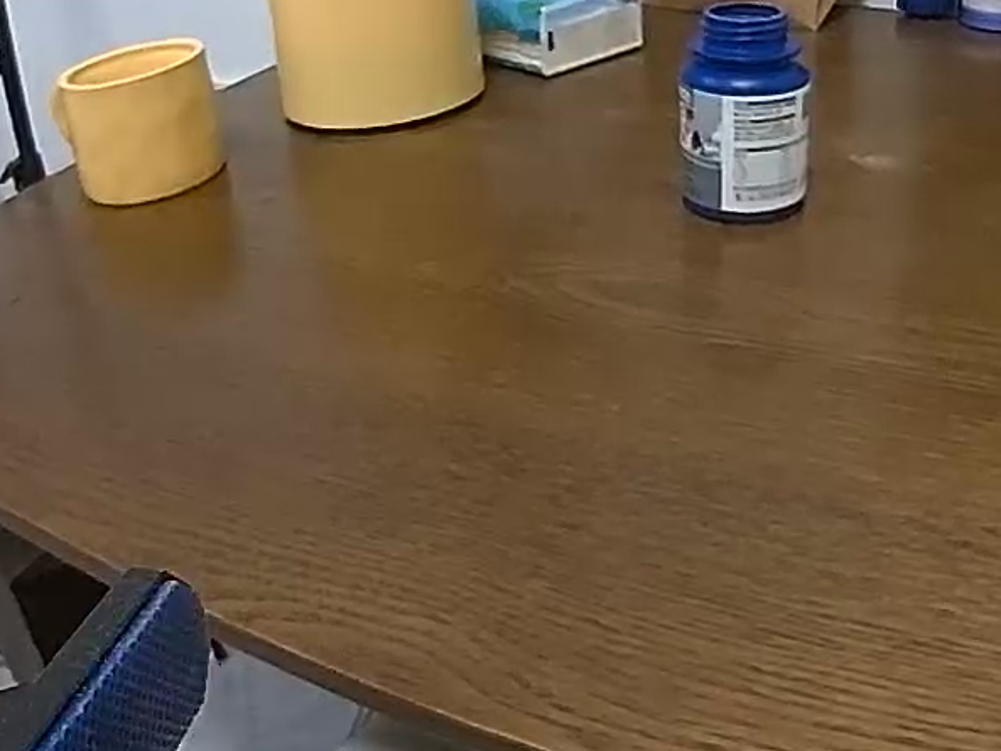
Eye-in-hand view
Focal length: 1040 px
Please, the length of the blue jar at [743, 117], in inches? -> 4.1 in
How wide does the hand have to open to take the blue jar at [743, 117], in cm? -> 6.2 cm
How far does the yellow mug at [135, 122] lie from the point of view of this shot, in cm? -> 54.1 cm
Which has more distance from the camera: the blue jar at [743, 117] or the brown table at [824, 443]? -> the blue jar
